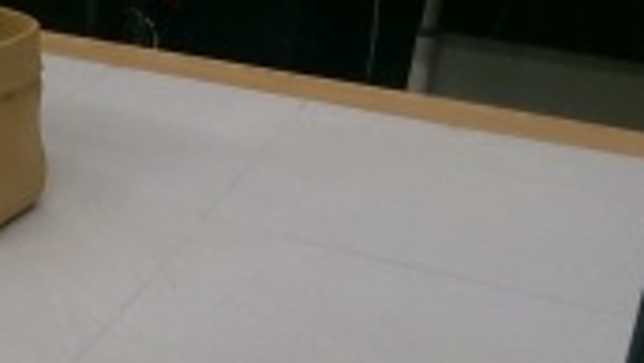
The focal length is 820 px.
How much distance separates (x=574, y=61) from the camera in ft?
5.690

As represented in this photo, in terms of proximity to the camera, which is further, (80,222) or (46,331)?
(80,222)

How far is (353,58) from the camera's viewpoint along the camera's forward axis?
1.811 metres

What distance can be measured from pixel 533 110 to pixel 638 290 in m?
1.494

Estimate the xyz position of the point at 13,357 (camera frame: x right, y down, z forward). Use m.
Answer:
(-0.096, 0.055, 0.241)

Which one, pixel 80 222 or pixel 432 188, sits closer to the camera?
pixel 80 222

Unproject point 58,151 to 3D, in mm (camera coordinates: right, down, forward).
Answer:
(-126, -15, 376)

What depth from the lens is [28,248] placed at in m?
0.297

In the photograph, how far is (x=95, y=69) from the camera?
1.582 feet

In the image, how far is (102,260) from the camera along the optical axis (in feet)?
0.976

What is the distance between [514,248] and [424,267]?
4.4 cm

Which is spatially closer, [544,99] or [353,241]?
[353,241]

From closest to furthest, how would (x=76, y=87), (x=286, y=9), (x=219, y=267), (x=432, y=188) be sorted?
(x=219, y=267), (x=432, y=188), (x=76, y=87), (x=286, y=9)

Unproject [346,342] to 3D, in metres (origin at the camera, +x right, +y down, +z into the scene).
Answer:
(0.007, 0.053, 0.275)

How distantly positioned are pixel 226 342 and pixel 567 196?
20.1 cm

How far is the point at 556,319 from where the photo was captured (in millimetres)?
306

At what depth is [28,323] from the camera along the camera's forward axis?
10.12 inches

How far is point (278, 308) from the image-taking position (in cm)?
28.6

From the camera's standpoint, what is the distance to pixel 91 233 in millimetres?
313

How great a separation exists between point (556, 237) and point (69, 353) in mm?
211

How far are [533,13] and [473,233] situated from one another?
1492 mm

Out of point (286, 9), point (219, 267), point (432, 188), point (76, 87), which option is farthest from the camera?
point (286, 9)

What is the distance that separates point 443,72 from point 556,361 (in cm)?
154.6
